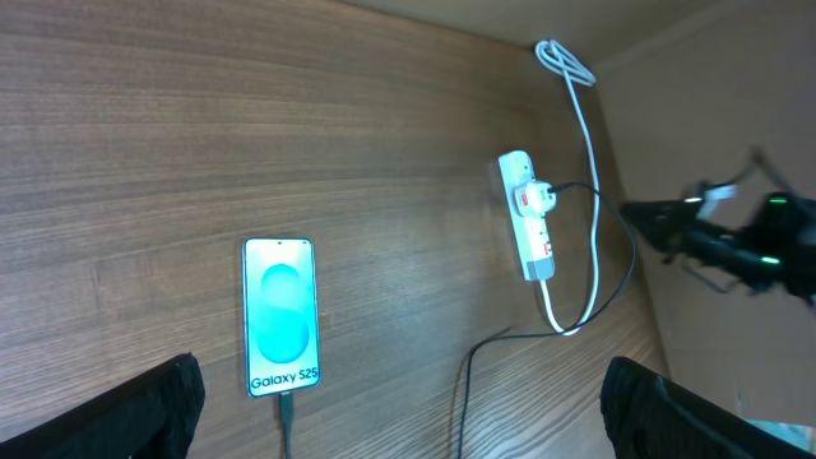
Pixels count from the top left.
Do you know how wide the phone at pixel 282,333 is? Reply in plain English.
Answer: A grasp on the phone at pixel 282,333 requires a jaw opening of about 2.6 inches.
